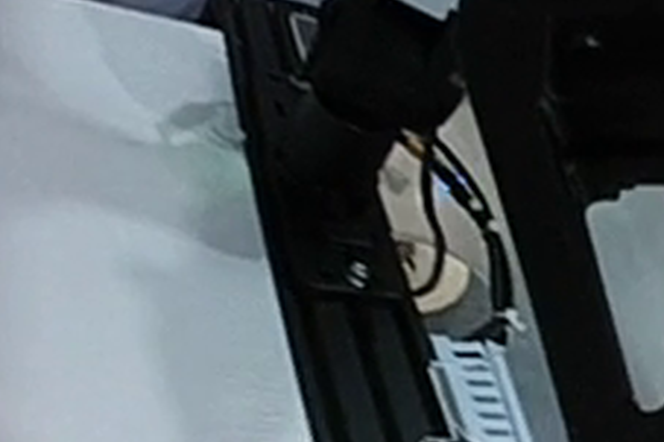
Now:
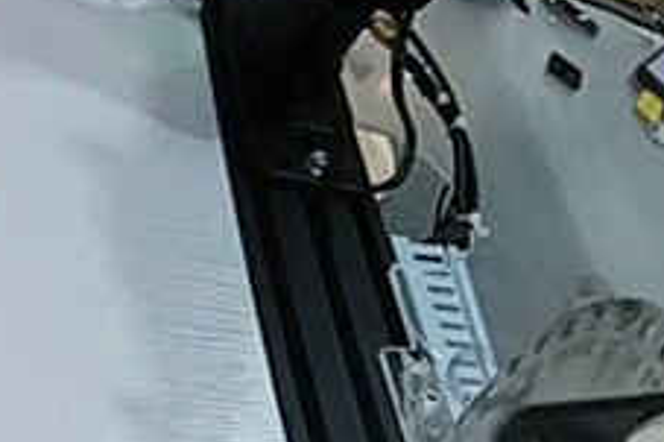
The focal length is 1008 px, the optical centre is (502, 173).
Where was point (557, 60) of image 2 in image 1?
hidden
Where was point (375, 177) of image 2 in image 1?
[414, 282]
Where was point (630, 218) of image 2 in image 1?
out of view
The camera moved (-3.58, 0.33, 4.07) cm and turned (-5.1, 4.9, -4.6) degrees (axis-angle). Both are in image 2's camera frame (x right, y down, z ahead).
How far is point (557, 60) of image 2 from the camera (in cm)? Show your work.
Match in image 1: hidden, so can't triangulate
Depth by eye ≈ 77.6 cm
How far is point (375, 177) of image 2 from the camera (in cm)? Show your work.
Match in image 1: (414, 282)
Lens distortion: small
Without the rotation = (414, 282) rotated by (5.1, -4.9, 4.6) degrees = (322, 182)
Disparity in x = 322 - 375 = -53 px
Pixels from centre = 322 - 502 = -180 px
Depth = (focal length · move right - pixels from centre · move ahead) / disparity = (1008 · (-3.58) - (-180) · 4.07) / (-53) = (-3608.64 - (-732.6)) / (-53) = -2876.04 / (-53) = 54.3 cm
